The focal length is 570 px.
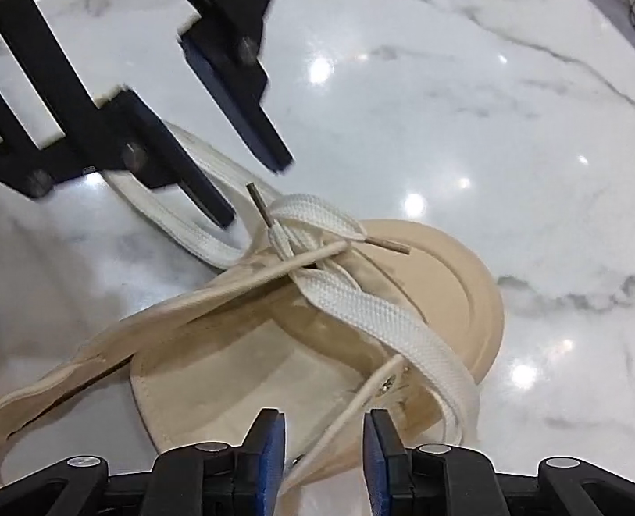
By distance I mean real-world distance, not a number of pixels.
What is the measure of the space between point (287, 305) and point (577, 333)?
7.19 inches

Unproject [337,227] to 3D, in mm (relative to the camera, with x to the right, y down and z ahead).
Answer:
(8, -12, 230)

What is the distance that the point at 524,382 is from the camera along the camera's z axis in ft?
0.960

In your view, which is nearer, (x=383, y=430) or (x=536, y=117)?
(x=383, y=430)

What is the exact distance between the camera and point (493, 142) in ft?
1.219

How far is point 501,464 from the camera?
10.58 inches

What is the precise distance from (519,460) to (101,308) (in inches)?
8.69

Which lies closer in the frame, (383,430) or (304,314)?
(383,430)

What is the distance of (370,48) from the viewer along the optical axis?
39.4 cm

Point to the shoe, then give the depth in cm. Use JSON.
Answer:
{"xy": [255, 350], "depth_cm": 22.7}

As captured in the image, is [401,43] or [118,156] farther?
[401,43]

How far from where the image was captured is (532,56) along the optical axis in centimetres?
43.0

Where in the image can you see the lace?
(385, 319)

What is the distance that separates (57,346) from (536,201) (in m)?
0.291

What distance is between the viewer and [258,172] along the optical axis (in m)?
0.324

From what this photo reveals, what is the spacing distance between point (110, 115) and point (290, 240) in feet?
0.328

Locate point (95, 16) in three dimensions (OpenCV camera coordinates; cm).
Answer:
(-15.5, -17.0, 36.6)

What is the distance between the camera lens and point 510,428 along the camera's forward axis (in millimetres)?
279

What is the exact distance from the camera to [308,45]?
1.259 ft
